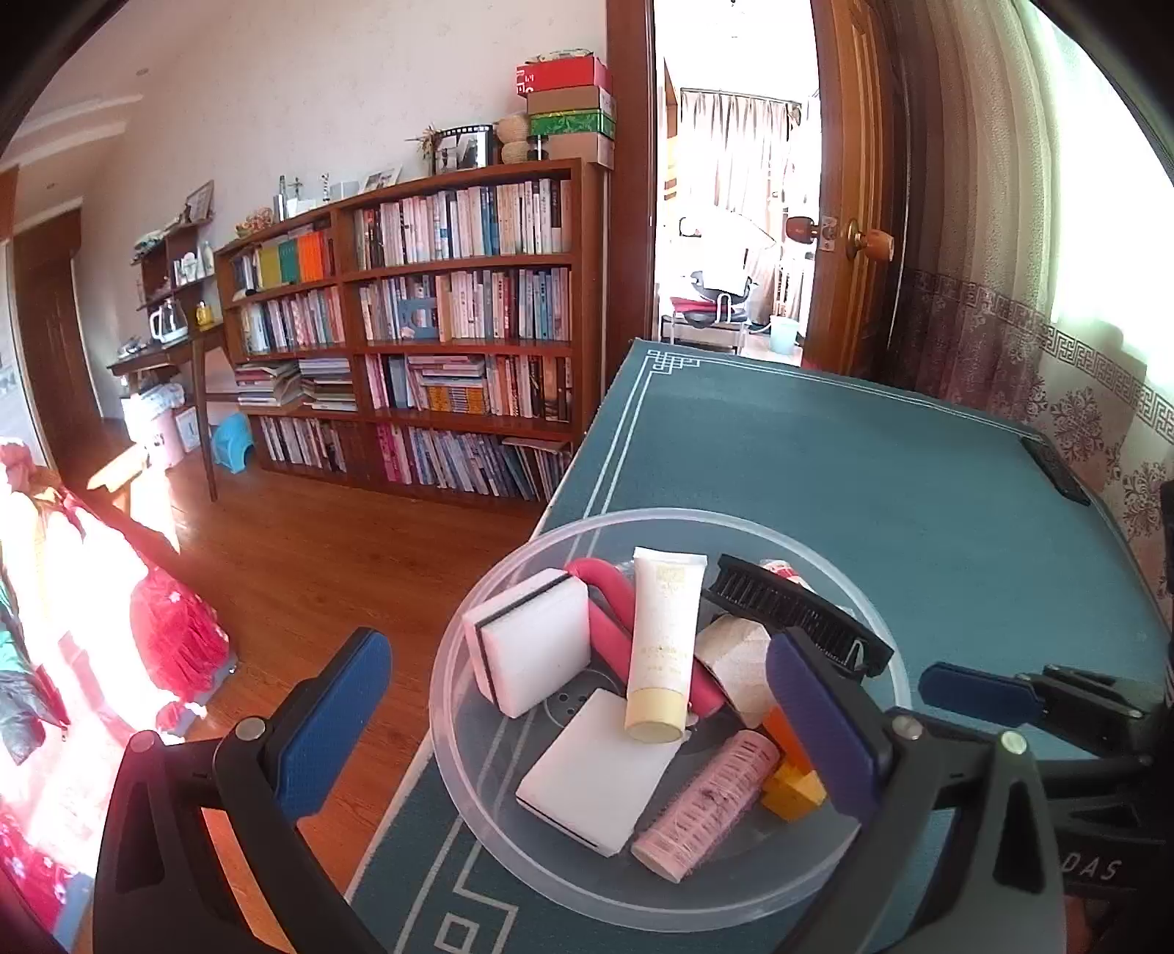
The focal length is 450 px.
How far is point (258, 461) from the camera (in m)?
1.769
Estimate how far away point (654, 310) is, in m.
1.227
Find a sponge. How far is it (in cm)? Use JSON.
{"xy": [530, 643], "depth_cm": 18.0}
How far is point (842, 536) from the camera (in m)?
0.296
